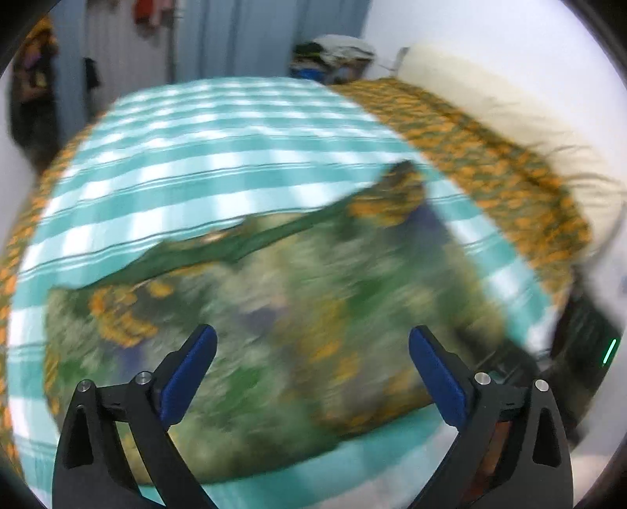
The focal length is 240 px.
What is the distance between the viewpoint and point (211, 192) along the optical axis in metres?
0.454

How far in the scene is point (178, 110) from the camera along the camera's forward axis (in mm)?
729

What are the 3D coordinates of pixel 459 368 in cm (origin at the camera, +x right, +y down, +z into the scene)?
(5.5, 4.1, 7.2)

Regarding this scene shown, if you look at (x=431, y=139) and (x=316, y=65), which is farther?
(x=316, y=65)

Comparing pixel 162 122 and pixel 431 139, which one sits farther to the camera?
pixel 431 139

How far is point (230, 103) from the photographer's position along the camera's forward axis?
0.817 meters

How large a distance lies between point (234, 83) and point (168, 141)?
30.70 inches

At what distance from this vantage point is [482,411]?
0.048m

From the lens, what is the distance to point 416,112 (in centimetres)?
92.5

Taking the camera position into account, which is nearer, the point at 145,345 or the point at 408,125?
the point at 145,345

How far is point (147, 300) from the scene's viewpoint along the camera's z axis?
256 millimetres

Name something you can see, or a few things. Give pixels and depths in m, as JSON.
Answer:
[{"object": "cream pillow", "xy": [489, 98], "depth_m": 0.763}]

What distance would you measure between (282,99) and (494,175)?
95.6cm

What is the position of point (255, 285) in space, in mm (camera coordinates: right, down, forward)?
(-68, 32, 291)

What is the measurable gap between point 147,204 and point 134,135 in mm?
437

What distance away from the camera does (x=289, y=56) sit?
1.583 meters

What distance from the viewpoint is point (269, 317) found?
0.273 m

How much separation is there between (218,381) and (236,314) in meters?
0.081
